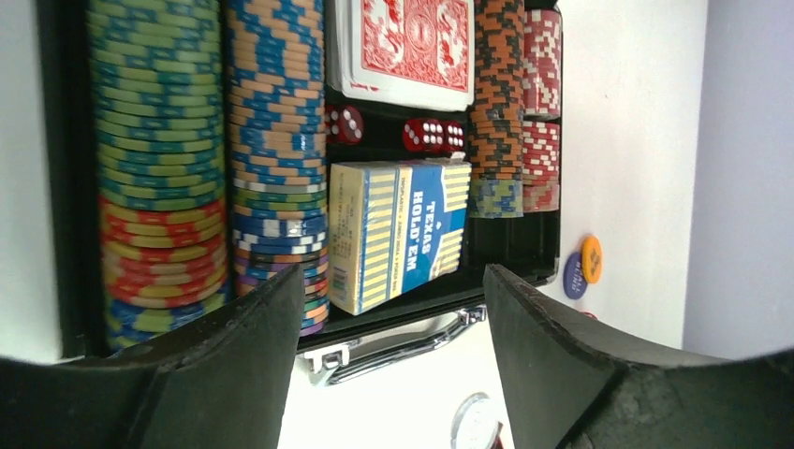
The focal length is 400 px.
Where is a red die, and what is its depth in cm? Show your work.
Pixel: (422, 131)
Edges: (403, 135), (443, 135)
Apparent size = 443 - 403 = 40 px
Actual size ≈ 2.3 cm
Depth = focal length × actual size / apparent size = 400 × 2.3 / 40 = 23.0 cm
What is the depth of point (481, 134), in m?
0.24
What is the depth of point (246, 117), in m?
0.15
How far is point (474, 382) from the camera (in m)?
0.31
